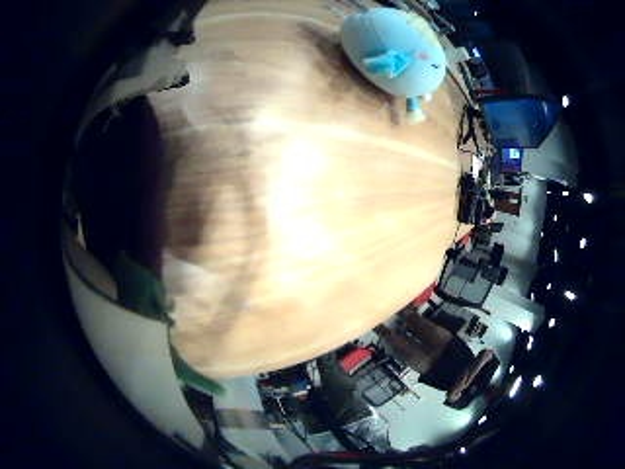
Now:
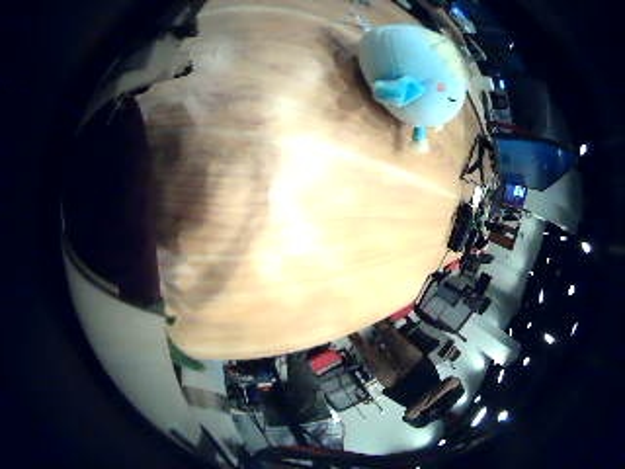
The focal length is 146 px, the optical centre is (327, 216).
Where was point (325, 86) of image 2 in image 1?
[314, 74]
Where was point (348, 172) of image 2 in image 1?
[350, 153]
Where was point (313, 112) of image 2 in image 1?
[304, 97]
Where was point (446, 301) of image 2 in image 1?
[464, 278]
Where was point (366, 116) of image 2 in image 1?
[358, 95]
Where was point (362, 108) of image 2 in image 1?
[353, 88]
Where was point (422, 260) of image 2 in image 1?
[435, 237]
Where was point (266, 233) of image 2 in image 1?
[276, 229]
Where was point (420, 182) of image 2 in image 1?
[421, 157]
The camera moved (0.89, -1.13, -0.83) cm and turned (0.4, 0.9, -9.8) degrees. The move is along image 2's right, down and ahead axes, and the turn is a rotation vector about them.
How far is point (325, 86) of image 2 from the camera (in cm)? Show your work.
Same point in image 1: (314, 74)
Lens distortion: too large to triangulate
Depth by eye ≈ 10.6 cm
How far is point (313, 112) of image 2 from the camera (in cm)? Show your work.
Same point in image 1: (304, 97)
Lens distortion: too large to triangulate
Depth by eye ≈ 11.0 cm
